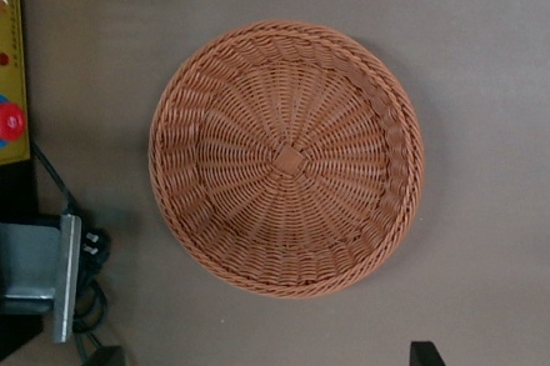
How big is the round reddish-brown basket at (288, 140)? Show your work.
Actual size ~ 29.0 cm
Edge pixels: (286, 21), (286, 296)
Size in the image = 296 - 21 = 275 px
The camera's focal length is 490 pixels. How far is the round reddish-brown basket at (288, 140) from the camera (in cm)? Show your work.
Distance = focal length * actual size / size in the image = 490 * 29.0 / 275 = 51.7 cm
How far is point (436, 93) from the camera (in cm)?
53.0
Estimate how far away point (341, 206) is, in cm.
55.2
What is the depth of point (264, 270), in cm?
55.3
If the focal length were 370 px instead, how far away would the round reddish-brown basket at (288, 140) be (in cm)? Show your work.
Distance = focal length * actual size / size in the image = 370 * 29.0 / 275 = 39.0 cm
